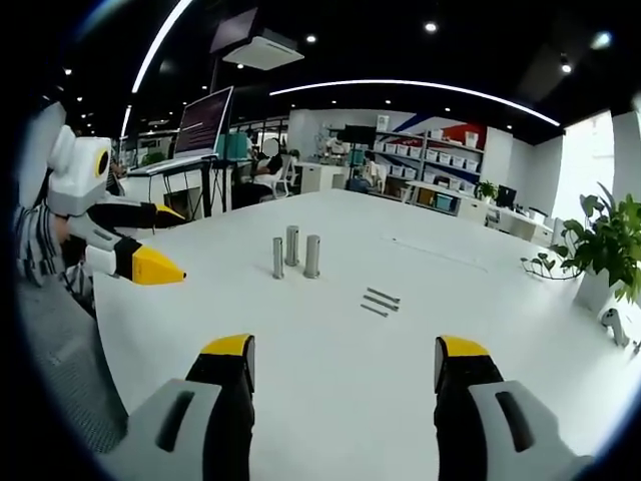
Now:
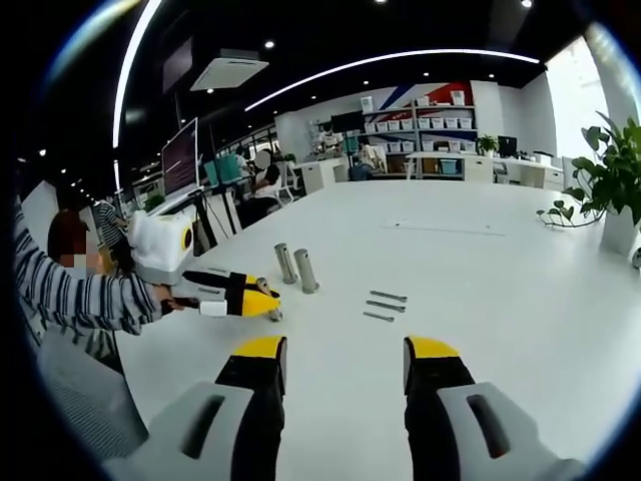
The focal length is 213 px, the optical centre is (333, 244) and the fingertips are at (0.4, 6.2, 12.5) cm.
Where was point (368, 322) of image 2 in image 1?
[364, 314]
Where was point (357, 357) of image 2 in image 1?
[353, 341]
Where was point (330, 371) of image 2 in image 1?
[327, 350]
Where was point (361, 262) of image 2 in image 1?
[359, 262]
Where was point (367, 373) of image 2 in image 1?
[362, 356]
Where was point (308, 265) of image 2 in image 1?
[317, 251]
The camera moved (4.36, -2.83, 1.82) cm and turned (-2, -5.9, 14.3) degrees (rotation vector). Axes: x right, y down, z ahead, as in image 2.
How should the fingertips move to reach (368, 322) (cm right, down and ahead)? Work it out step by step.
In image 1: (364, 314)
Lens distortion: small
Without the rotation = (364, 314) rotated by (2, 5.9, -14.3) degrees = (402, 295)
Disparity in x = 402 − 368 = 34 px
Pixels from centre = 402 − 333 = 69 px
Depth = (focal length × move right − pixels from centre × move ahead) ÷ disparity = (213 × 4.36 − 69 × 1.82) ÷ 34 = (928.68 − 125.58) ÷ 34 = 803.1 ÷ 34 = 23.6 cm
Right of the camera ≈ 4.2 cm
Down from the camera ≈ 9.1 cm
Offset = (right, down, depth) − fingertips = (4.2, 9.1, 23.6) − (0.4, 6.2, 12.5) = (3.8, 2.9, 11.1) cm
Would closing now pinch that exact spot? no
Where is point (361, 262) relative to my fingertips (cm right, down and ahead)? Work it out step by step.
In image 1: (359, 262)
Lens distortion: small
Without the rotation = (359, 262) rotated by (2, 5.9, -14.3) degrees = (384, 245)
Disparity in x = 384 − 361 = 23 px
Pixels from centre = 384 − 333 = 51 px
Depth = (focal length × move right − pixels from centre × move ahead) ÷ disparity = (213 × 4.36 − 51 × 1.82) ÷ 23 = (928.68 − 92.82) ÷ 23 = 835.86 ÷ 23 = 36.3 cm
Right of the camera ≈ 4.8 cm
Down from the camera ≈ 2.9 cm
Offset = (right, down, depth) − fingertips = (4.8, 2.9, 36.3) − (0.4, 6.2, 12.5) = (4.4, -3.3, 23.8) cm
Would closing now pinch that exact spot? no
